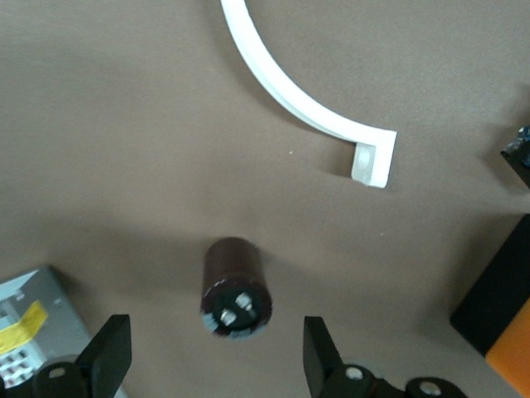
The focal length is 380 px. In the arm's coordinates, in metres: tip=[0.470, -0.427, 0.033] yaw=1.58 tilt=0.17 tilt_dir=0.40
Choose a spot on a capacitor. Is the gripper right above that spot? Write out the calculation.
Capacitor: at (237, 291)
Spot straight below the gripper: (215, 297)
Gap right in the picture ≈ 0.009 m
Gap up in the picture ≈ 0.028 m
Picture right, in the arm's axes = (cos(yaw), sin(yaw)) = (cos(1.58), sin(1.58)) = (-0.009, 1.000)
Picture up, in the arm's axes = (-sin(yaw), cos(yaw)) = (-1.000, -0.009)
Move = gap right × picture right + gap up × picture up = 0.009 × (-0.009, 1.000) + 0.028 × (-1.000, -0.009) = (-0.028, 0.009) m
New position = tip + move = (0.470, -0.427) + (-0.028, 0.009) = (0.442, -0.418) m
Distance to move = √((-0.028)² + 0.009²) = 0.029 m
Lined up (within 0.02 m)? 0.029 ≥ 0.02, so no
